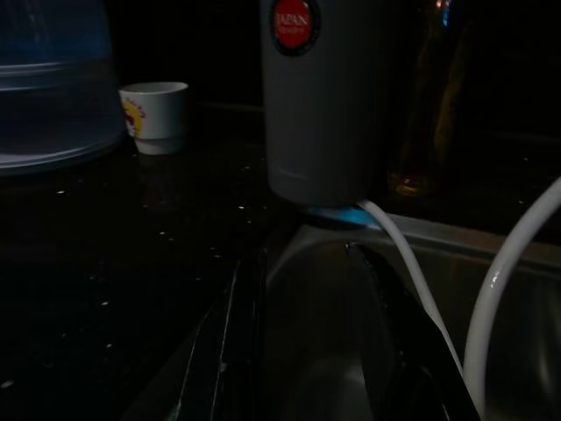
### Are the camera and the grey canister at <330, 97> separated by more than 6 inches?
yes

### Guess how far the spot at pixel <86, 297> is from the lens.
8.8 inches

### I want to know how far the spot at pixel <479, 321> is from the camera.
7.8 inches

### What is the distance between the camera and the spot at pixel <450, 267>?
12.6 inches

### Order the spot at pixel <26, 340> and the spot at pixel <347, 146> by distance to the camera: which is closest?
the spot at pixel <26, 340>

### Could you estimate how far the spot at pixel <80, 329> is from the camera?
7.9 inches

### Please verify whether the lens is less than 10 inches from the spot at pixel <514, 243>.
yes

